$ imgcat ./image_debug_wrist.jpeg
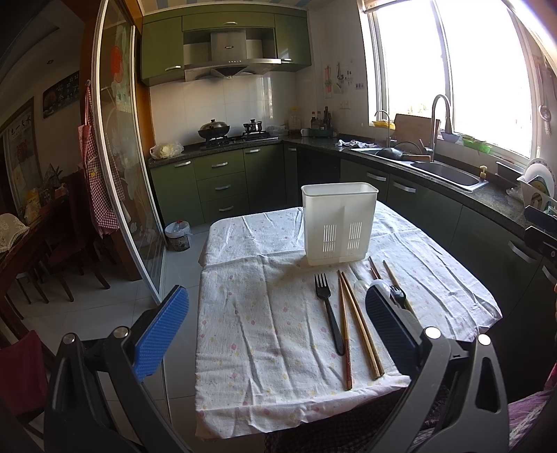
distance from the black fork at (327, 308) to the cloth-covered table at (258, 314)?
Around 4.6 in.

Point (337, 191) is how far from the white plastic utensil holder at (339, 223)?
Just about 2.8 in.

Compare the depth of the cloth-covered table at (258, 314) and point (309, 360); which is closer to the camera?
Point (309, 360) is nearer the lens.

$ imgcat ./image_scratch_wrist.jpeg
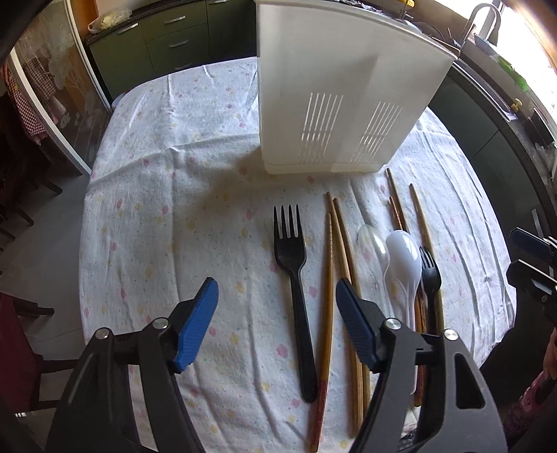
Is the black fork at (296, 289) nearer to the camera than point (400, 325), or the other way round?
Point (400, 325) is in front.

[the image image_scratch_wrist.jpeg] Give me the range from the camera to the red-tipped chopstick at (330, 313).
6.2 in from the camera.

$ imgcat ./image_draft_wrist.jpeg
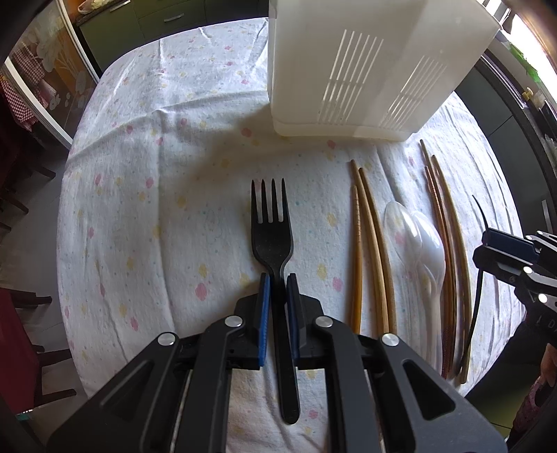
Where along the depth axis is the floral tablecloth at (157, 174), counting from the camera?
5.6 in, roughly.

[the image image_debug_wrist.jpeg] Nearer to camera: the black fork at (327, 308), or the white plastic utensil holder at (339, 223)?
The closer one is the black fork.

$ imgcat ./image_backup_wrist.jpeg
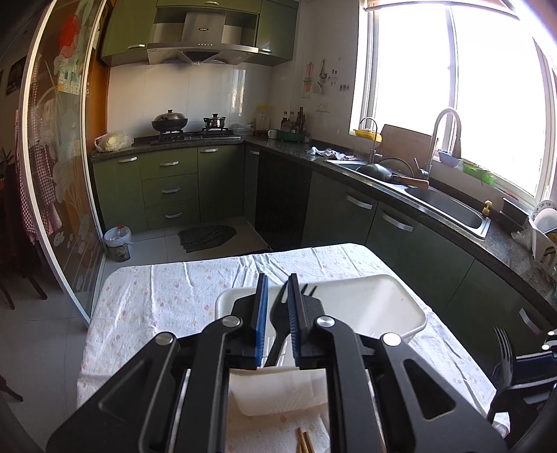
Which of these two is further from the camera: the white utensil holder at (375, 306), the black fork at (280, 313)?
The white utensil holder is the more distant one.

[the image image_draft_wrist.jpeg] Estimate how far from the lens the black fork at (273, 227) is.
Looks like 5.3 in.

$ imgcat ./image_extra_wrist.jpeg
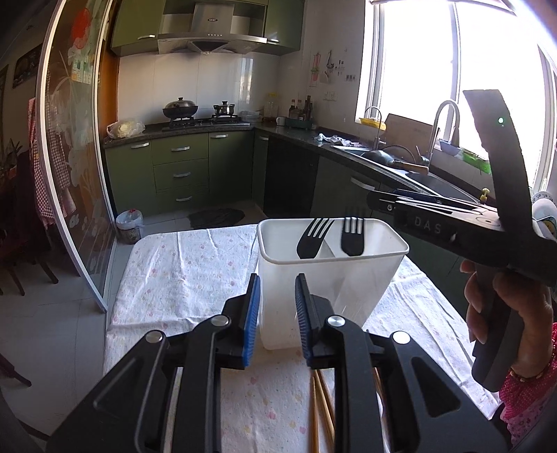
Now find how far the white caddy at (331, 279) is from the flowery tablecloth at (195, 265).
About 10.6 in apart.

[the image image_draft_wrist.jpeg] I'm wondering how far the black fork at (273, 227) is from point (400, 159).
Roughly 5.1 in.

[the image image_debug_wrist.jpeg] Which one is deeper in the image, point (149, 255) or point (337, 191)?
Point (149, 255).

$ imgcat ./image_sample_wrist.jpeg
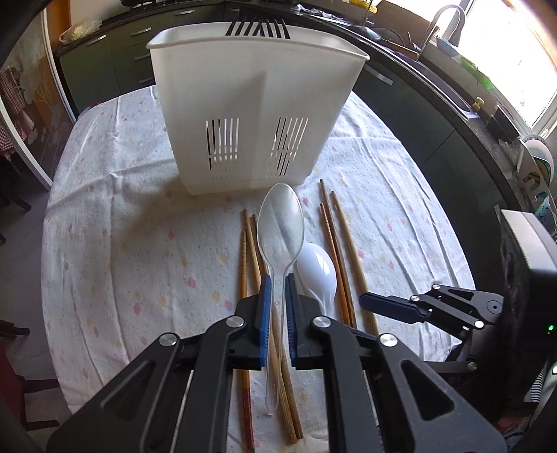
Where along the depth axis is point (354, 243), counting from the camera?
Point (354, 243) sits about 8.6 in away.

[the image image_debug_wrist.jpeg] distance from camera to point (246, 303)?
I'd say 14.3 in.

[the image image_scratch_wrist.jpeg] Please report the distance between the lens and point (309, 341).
Its depth is about 5.9 in.

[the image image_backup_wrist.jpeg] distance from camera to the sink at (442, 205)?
Approximately 31.1 in.

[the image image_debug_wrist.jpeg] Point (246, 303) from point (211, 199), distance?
About 68.2 in, straight-line.

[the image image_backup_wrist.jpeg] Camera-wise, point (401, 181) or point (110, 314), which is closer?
The closer one is point (110, 314).

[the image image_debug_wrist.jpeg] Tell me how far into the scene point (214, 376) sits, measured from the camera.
9.4 in from the camera.

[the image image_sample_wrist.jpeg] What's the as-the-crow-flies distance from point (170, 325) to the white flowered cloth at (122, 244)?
3.7 in

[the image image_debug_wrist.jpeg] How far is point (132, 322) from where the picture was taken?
Roughly 41.9 in from the viewpoint.

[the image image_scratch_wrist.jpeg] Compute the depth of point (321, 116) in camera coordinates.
Somewhere near 5.4 in.

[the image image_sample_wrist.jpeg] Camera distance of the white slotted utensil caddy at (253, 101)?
The depth is 4.8 in.

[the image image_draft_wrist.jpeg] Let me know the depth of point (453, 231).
Approximately 5.8 in.

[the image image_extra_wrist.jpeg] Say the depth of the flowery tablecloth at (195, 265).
It's about 14.2 in away.

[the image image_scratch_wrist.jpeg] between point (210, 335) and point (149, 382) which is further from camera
Point (210, 335), by depth.

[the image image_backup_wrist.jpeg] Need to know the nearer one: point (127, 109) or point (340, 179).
Point (340, 179) is closer to the camera.

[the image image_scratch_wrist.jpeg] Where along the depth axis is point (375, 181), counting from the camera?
About 8.3 in from the camera.

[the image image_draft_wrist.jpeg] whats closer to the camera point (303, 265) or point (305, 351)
Point (305, 351), by the look of it.

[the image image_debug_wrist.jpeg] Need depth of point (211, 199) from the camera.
76.7 in, roughly.

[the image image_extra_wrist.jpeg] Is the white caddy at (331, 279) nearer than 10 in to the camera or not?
yep

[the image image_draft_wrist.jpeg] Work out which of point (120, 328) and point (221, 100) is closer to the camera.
Going with point (120, 328).

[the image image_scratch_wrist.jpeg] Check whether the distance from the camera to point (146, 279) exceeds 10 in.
nope

